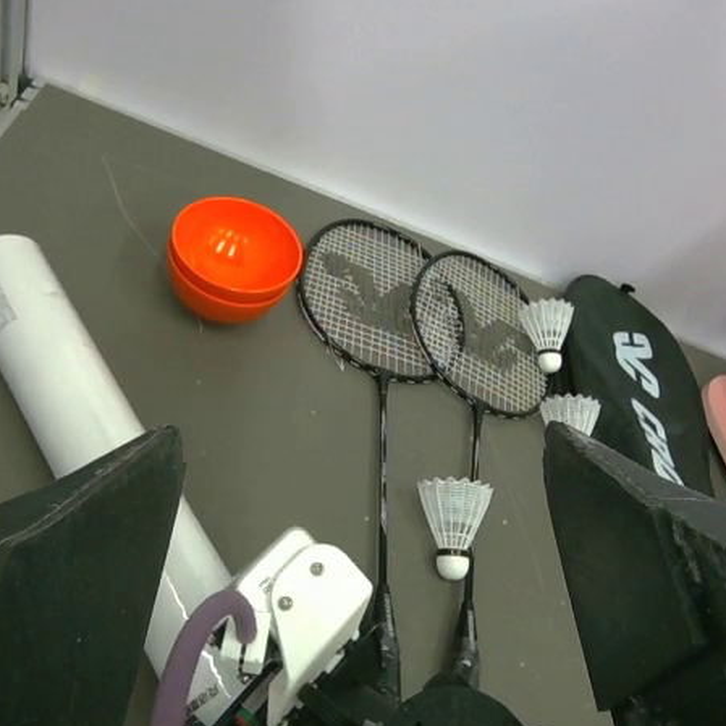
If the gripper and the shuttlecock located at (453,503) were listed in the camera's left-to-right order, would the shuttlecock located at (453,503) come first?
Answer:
no
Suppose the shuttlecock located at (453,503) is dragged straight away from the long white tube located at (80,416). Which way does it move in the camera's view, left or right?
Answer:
right
